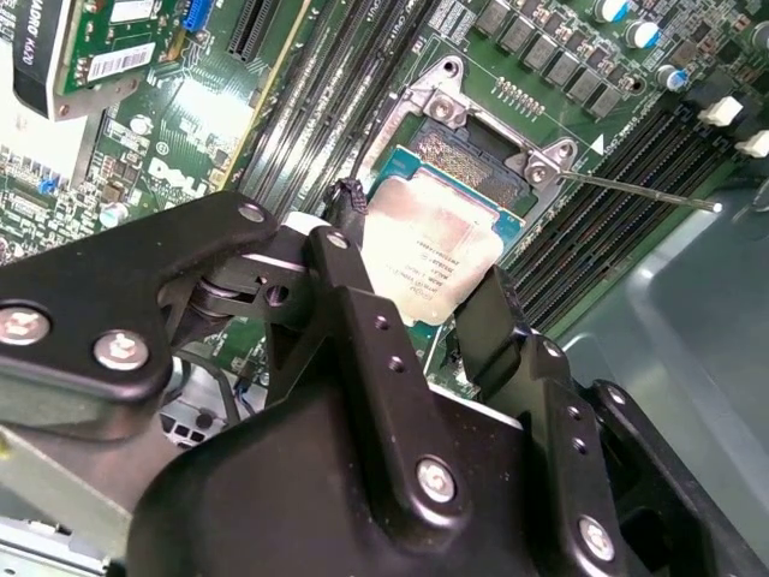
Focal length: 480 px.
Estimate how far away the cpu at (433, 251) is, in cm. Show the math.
Physical span ~ 4.3 cm
Opposite edges: (368, 212), (480, 280)
Span in pixels = sqrt((480 - 368)**2 + (280 - 212)**2) = 131 px
Depth = focal length * physical span / span in pixels = 480 * 4.3 / 131 = 15.8 cm
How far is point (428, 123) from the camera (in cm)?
18.2
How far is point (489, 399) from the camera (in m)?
0.12
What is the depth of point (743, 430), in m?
0.14
